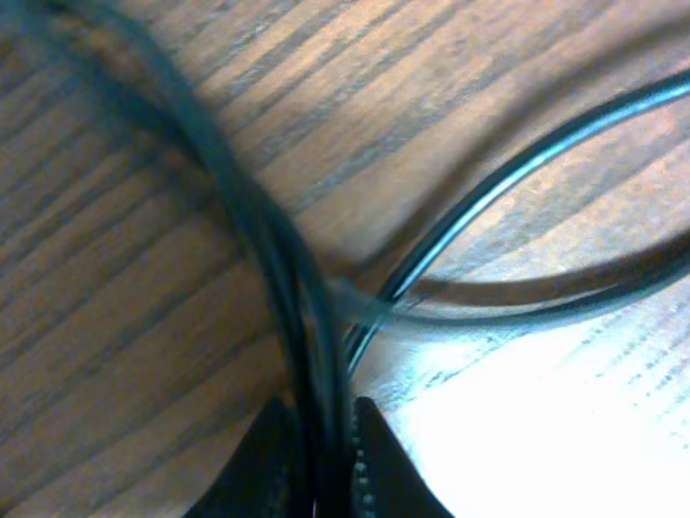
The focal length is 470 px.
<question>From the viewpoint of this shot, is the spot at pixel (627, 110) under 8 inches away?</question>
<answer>Yes.</answer>
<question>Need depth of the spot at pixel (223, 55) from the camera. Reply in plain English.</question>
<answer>From where the picture was taken, the spot at pixel (223, 55) is about 3.5 inches away.</answer>
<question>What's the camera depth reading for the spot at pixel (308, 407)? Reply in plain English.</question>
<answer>The z-distance from the camera to the spot at pixel (308, 407) is 3.7 inches.</answer>
